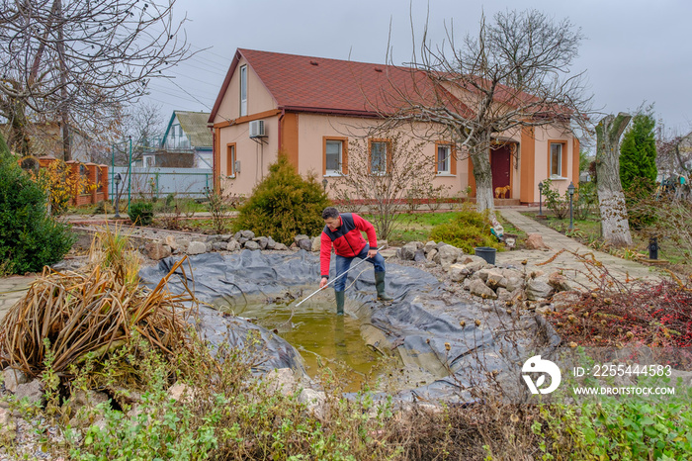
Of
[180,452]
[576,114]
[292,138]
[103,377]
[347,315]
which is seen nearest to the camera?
[180,452]

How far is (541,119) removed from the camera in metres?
12.1

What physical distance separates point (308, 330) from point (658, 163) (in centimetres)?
2695

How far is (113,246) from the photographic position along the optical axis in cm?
472

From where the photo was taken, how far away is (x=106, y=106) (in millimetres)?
6957

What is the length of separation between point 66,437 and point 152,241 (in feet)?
24.9

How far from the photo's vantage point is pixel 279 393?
266cm

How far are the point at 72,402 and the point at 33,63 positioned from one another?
8094mm

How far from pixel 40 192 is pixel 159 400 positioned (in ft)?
21.6

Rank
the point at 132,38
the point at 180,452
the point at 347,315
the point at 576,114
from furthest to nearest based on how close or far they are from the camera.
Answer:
the point at 576,114
the point at 347,315
the point at 132,38
the point at 180,452

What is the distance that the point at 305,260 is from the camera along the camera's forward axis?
29.9 feet

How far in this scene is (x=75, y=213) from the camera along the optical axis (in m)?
17.1

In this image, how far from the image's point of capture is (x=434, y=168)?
19.9 meters

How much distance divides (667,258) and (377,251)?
627cm

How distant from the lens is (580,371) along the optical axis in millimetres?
2953

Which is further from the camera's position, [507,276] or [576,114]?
[576,114]

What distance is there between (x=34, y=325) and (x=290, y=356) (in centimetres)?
202

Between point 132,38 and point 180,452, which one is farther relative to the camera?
point 132,38

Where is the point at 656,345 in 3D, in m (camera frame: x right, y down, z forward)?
(1.96, 0.73, 3.38)

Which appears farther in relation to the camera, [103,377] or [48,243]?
[48,243]

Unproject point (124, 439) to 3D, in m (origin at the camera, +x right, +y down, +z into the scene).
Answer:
(-0.97, 0.92, 2.34)

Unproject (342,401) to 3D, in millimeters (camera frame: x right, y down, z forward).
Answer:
(-16, 811, 2541)

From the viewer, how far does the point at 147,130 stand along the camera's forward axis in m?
44.4
